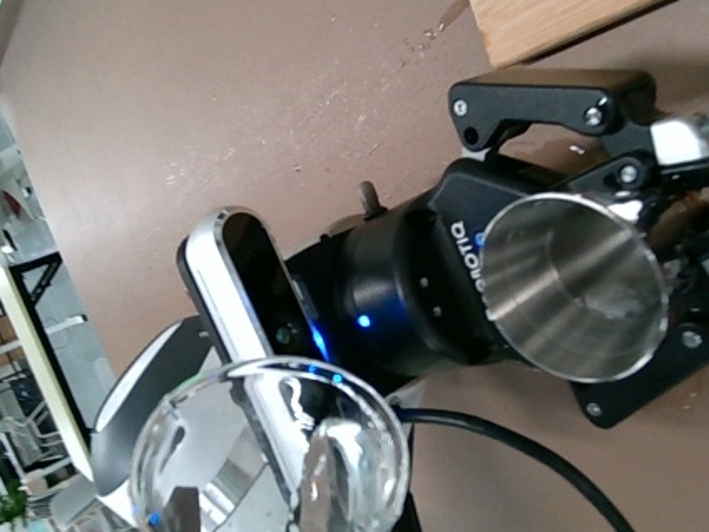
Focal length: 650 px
Which is farther away in this picture, the point at pixel (579, 286) or pixel (495, 385)? pixel (495, 385)
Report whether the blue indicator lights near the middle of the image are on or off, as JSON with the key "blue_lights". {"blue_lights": "on"}
I want to know how far pixel (647, 474) is from the camera. Answer in meters. around 0.314 m
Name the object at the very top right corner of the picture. It is a piece of light brown wood, like the edge of a board.
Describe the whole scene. A black robot gripper with a camera mounted on its wrist is seen over a brown surface, with a shiny metal cup at its jaws. A clear, rounded transparent vessel is in the foreground at the bottom, and a piece of wood sits at the top right. A cluttered room is partly visible along the left edge.
